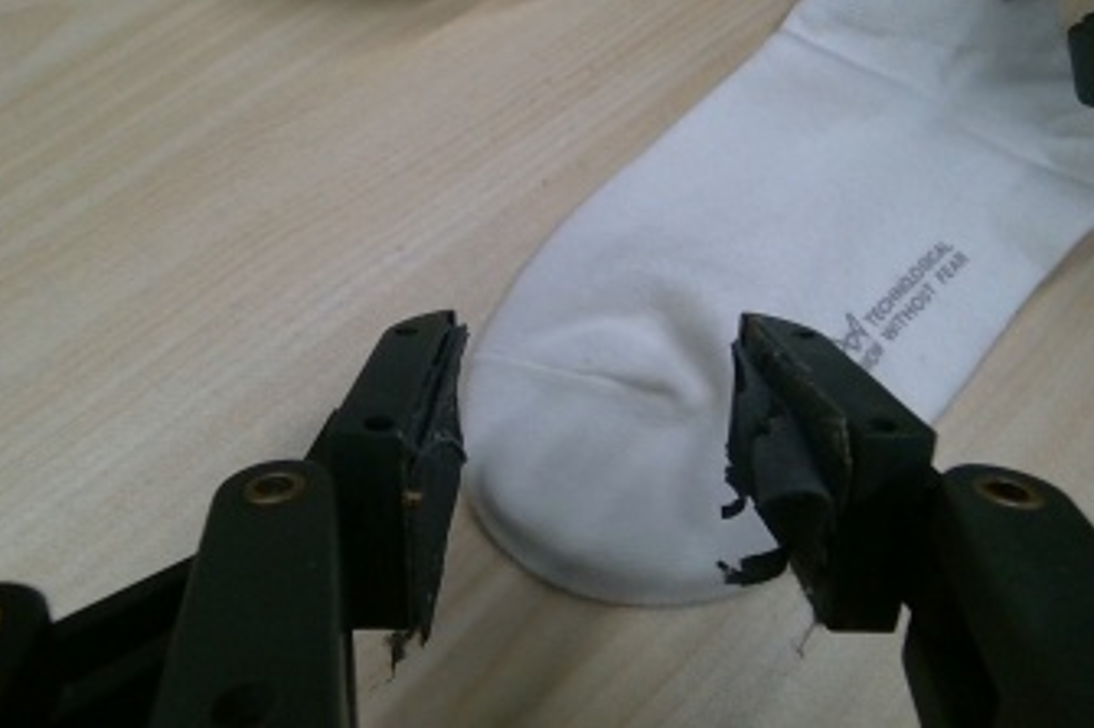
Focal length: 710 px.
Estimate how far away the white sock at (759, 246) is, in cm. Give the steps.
Real span ~ 7.9 cm
Edges: (657, 143), (929, 420)
Span in pixels = sqrt((929 - 657)**2 + (420 - 143)**2) = 388 px
Depth = focal length * real span / span in pixels = 710 * 7.9 / 388 = 14.5 cm
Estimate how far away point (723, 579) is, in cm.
12.0
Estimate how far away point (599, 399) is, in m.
0.132
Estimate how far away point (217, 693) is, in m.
0.046
